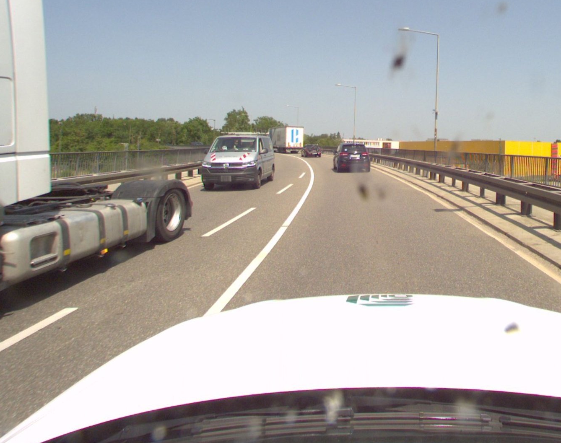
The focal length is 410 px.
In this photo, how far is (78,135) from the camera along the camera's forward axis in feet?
16.4

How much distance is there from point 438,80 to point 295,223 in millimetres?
20222

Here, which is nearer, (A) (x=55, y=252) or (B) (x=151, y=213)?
(A) (x=55, y=252)

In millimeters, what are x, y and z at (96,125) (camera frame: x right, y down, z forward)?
(-2052, -1129, 5191)

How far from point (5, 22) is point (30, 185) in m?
1.48

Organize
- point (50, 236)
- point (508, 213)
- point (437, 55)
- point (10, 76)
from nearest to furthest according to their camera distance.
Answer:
point (10, 76)
point (50, 236)
point (508, 213)
point (437, 55)

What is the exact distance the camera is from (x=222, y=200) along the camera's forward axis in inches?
474

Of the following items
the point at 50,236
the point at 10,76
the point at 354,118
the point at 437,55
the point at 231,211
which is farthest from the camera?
the point at 354,118

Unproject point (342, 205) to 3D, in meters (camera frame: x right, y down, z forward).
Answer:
(1.54, -0.35, 9.80)

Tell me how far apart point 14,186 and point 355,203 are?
696 centimetres

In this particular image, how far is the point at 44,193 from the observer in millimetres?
4669

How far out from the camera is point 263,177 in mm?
15519

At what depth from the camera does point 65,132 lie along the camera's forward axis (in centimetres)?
483

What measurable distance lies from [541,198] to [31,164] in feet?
21.3

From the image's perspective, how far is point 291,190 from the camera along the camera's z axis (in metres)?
13.7

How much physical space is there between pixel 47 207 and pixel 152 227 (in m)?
1.96

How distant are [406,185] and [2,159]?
11733 millimetres

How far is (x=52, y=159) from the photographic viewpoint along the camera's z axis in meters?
4.68

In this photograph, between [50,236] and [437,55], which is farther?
[437,55]

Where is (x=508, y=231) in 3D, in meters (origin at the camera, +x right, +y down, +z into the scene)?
(3.59, 0.23, 5.95)

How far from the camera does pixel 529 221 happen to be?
6.27 metres

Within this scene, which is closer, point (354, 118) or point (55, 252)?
point (55, 252)

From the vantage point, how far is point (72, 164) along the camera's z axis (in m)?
4.98
